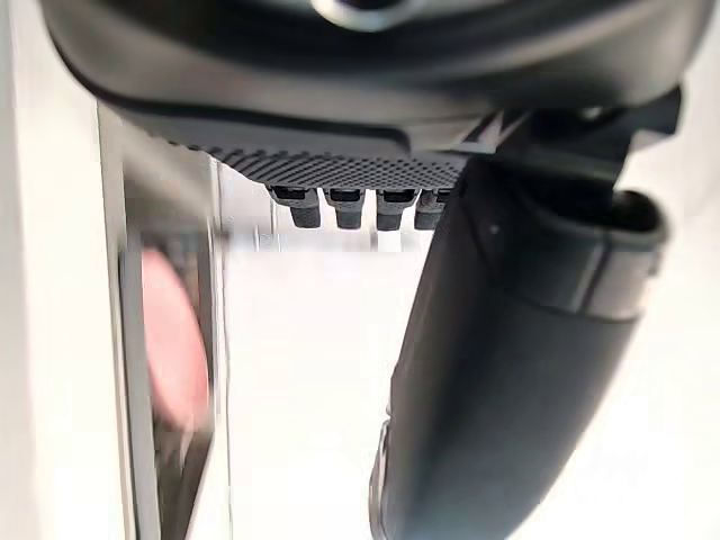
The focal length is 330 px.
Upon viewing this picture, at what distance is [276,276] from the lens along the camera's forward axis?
69.3cm

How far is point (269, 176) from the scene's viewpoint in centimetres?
8.3

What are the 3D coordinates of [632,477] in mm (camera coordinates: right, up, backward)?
(570, -427, -751)

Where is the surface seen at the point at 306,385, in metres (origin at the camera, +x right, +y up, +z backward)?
(-0.155, -0.215, -0.734)

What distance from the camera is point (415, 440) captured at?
57 millimetres

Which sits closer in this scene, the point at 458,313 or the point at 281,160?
the point at 458,313

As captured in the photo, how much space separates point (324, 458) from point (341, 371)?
0.656 ft

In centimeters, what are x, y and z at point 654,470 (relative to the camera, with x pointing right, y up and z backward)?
(63.2, -42.1, -76.6)

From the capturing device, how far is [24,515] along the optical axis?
12.3 cm

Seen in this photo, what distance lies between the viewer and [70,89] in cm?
14.9

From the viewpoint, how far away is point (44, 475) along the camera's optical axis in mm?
132

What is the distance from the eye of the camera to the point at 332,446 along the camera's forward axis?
76.4cm

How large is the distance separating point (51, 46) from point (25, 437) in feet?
0.512

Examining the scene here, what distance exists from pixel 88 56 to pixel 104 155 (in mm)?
189

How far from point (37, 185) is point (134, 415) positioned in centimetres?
15.1

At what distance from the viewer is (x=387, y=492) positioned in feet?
0.223

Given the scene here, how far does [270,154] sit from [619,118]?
0.184 feet

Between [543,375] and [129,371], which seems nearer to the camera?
[543,375]

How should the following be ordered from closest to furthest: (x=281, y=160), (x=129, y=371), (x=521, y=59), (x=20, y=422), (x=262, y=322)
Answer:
(x=521, y=59), (x=281, y=160), (x=20, y=422), (x=129, y=371), (x=262, y=322)

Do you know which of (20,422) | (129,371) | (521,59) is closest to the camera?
(521,59)

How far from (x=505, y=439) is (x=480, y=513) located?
18 millimetres

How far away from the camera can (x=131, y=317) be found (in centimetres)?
21.1

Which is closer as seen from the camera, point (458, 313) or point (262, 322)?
point (458, 313)
